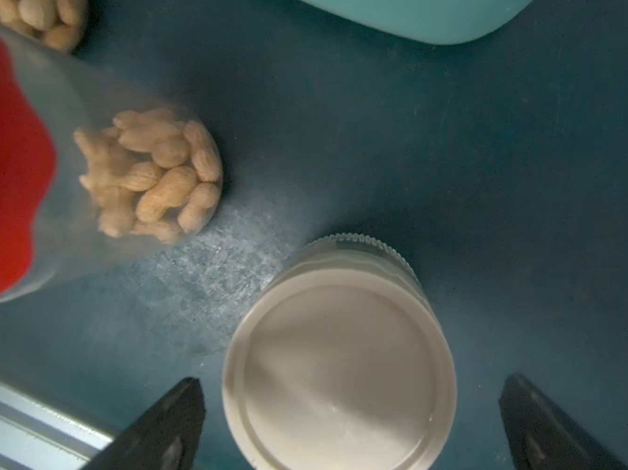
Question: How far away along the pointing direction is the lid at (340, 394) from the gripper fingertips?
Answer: 0.2 inches

